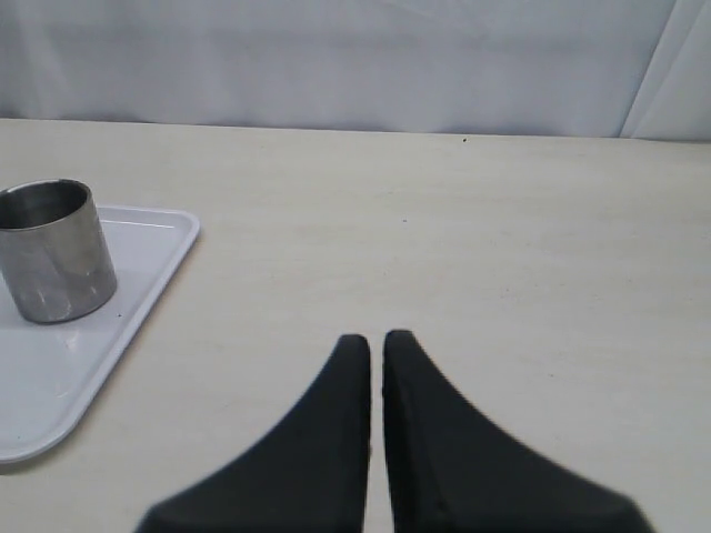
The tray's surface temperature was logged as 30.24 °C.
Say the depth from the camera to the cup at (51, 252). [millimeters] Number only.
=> 369
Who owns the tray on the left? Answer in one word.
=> Unknown
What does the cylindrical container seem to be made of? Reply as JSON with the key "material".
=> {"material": "metal"}
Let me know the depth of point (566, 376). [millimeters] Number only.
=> 365
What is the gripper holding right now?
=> Nothing, it's empty
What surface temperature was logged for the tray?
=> 30.24 °C
